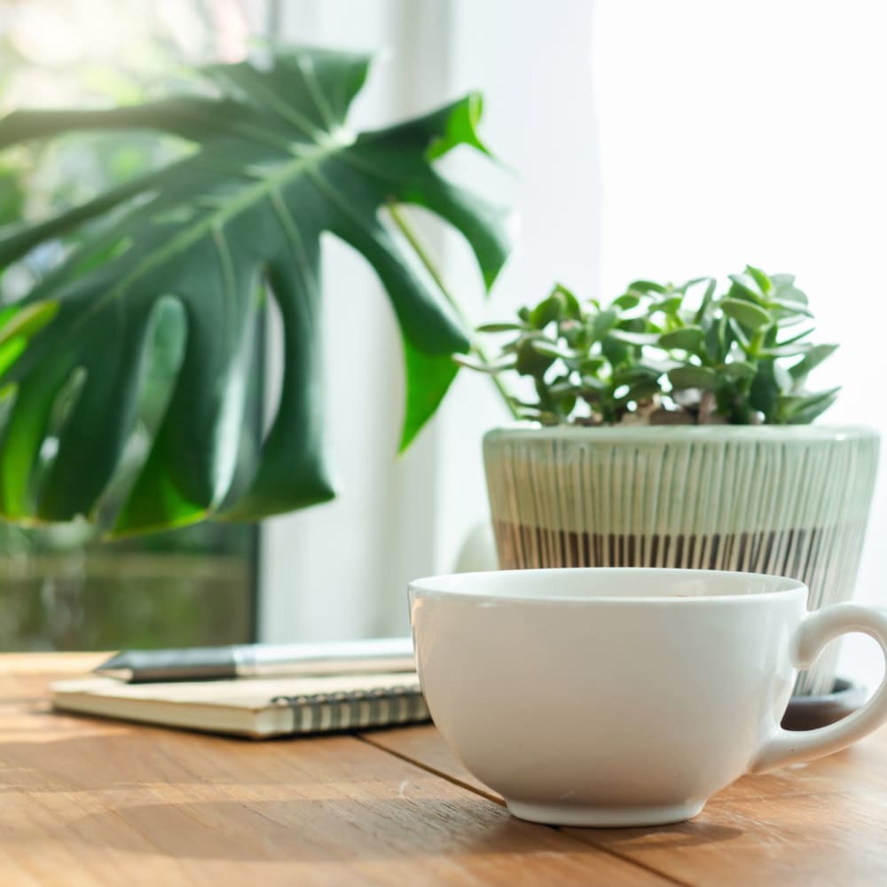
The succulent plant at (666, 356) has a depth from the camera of 27.1 inches.
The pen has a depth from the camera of 28.1 inches.
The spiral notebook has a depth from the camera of 24.9 inches.
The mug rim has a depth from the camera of 19.2 inches.
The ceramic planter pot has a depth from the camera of 24.0 inches.
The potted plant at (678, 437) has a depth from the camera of 23.9 inches.
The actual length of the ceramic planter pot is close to 5.1 inches.
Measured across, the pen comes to 0.5 inches.
